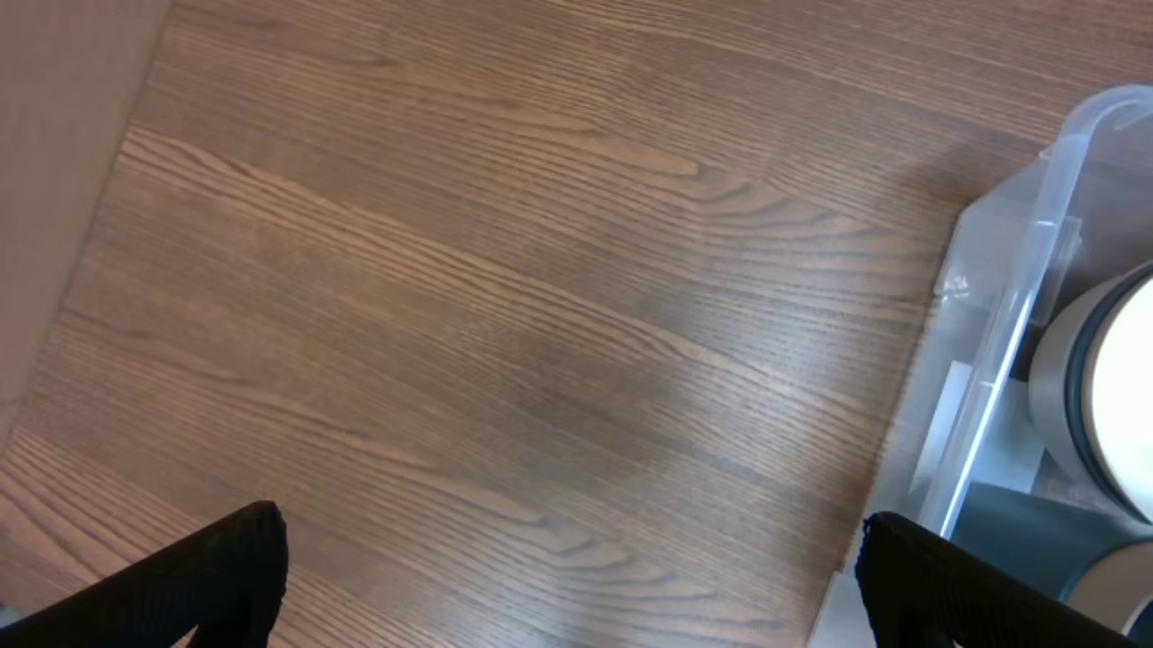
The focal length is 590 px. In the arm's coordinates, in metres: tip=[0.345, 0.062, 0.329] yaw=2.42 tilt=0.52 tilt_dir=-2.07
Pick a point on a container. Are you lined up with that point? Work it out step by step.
Container: at (1054, 233)
Spot straight below the gripper: (632, 395)
Error right in the picture: about 0.200 m
Error up in the picture: about 0.089 m
Picture right, in the arm's axes = (cos(yaw), sin(yaw)) = (cos(2.42), sin(2.42)) = (-0.751, 0.661)
Picture up, in the arm's axes = (-sin(yaw), cos(yaw)) = (-0.661, -0.751)
Move = error right * picture right + error up * picture up = 0.200 * (-0.751, 0.661) + 0.089 * (-0.661, -0.751) = (-0.209, 0.065) m
New position = tip + move = (0.345, 0.062) + (-0.209, 0.065) = (0.136, 0.127) m
Length of the move = sqrt((-0.209)^2 + 0.065^2) = 0.219 m
Lined up (within 0.02 m)? 0.219 >= 0.02, so no
